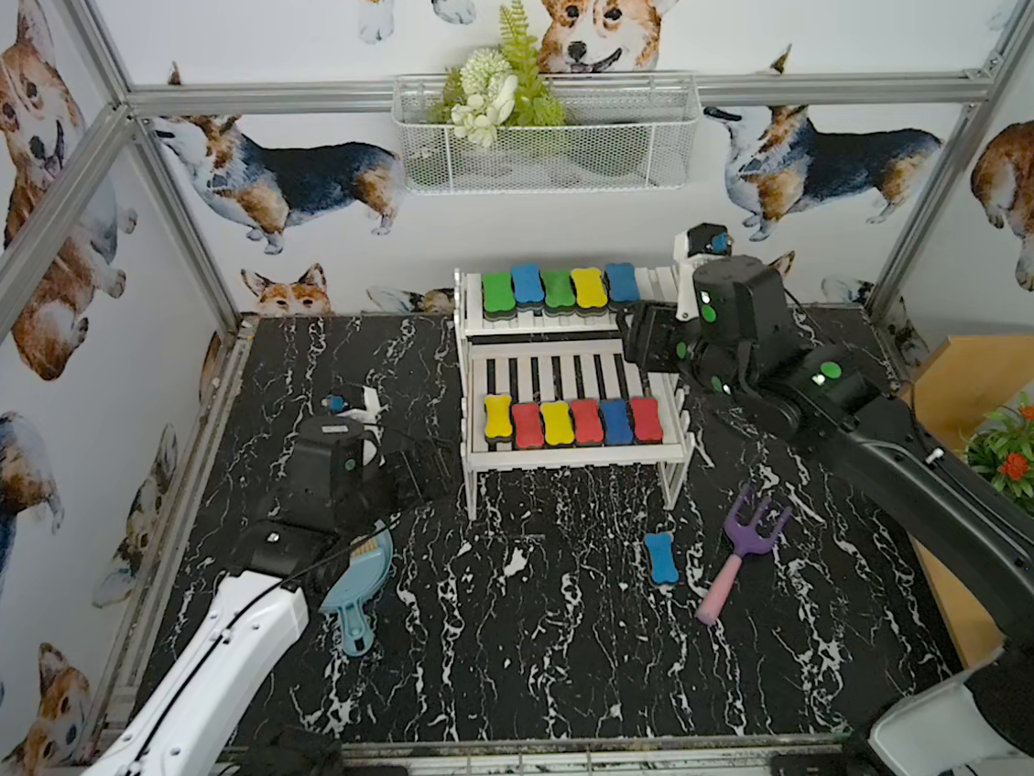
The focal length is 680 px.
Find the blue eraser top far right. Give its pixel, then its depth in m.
(663, 569), 0.920 m
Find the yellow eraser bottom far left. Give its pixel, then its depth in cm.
(497, 407), 92.3 cm
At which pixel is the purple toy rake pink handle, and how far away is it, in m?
(758, 534), 0.959 m
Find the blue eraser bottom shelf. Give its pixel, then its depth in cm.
(617, 430), 89.6 cm
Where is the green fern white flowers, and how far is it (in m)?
(487, 86), 0.815 m
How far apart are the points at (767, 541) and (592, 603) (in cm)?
26.7
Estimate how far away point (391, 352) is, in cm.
119.4
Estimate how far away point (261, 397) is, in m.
1.138
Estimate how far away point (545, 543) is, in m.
0.959
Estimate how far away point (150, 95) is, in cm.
93.1
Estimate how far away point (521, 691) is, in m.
0.834
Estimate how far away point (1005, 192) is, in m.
0.961
